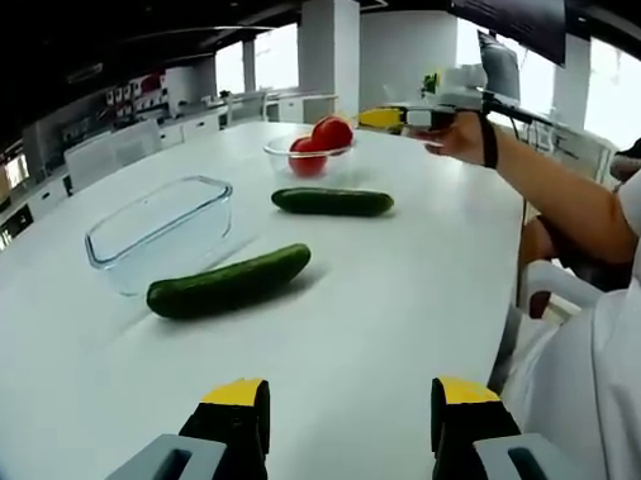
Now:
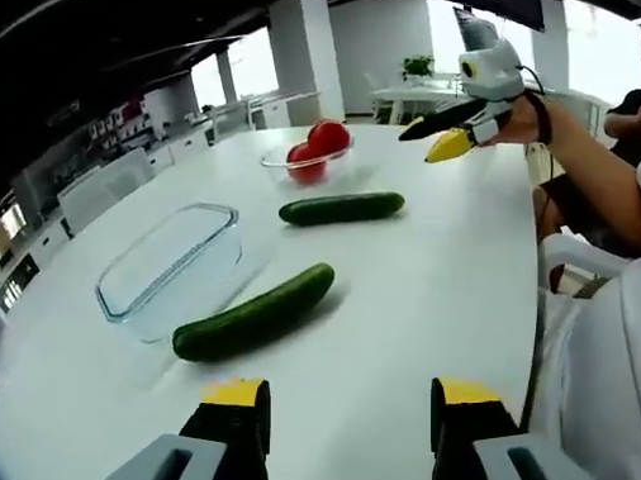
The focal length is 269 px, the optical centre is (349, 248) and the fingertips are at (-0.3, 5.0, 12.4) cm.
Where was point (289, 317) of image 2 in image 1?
[262, 287]
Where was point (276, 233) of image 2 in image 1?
[267, 215]
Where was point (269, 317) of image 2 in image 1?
[242, 284]
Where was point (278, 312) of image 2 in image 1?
[252, 282]
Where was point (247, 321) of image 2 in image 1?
[220, 284]
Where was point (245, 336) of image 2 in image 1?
[217, 299]
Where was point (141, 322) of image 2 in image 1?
[122, 274]
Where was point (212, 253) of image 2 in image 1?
[200, 221]
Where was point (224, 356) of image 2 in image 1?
[196, 315]
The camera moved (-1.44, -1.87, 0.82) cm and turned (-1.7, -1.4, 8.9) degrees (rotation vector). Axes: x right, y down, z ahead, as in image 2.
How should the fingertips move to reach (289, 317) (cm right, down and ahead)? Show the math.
Same point in image 1: (262, 287)
Lens distortion: small
Corrected for the turn = (262, 287) rotated by (1.7, 1.4, -8.9) degrees = (276, 291)
Disparity in y = 291 - 317 = -26 px
Pixels from centre = 291 - 248 = 43 px
Depth = (focal length * move down - pixels from centre * move ahead) / disparity = (269 * (-1.87) - 43 * 0.82) / (-26) = (-503.03 - 35.26) / (-26) = -538.29 / (-26) = 20.7 cm
Right of the camera: about -4.8 cm
Down from the camera: about 5.5 cm
From the fingertips = (right, down, depth) - fingertips = (-4.8, 5.5, 20.7) - (-0.3, 5.0, 12.4) = (-4.5, 0.5, 8.3) cm
If I closed now, would that point be between the fingertips? no
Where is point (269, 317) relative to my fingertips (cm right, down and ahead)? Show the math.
Same point in image 1: (242, 284)
Lens distortion: small
Corrected for the turn = (242, 284) rotated by (1.7, 1.4, -8.9) degrees = (256, 291)
Disparity in y = 291 - 317 = -26 px
Pixels from centre = 291 - 248 = 43 px
Depth = (focal length * move down - pixels from centre * move ahead) / disparity = (269 * (-1.87) - 43 * 0.82) / (-26) = (-503.03 - 35.26) / (-26) = -538.29 / (-26) = 20.7 cm
Right of the camera: about -6.5 cm
Down from the camera: about 5.6 cm
From the fingertips = (right, down, depth) - fingertips = (-6.5, 5.6, 20.7) - (-0.3, 5.0, 12.4) = (-6.2, 0.6, 8.3) cm
If I closed now, would that point be between the fingertips? no
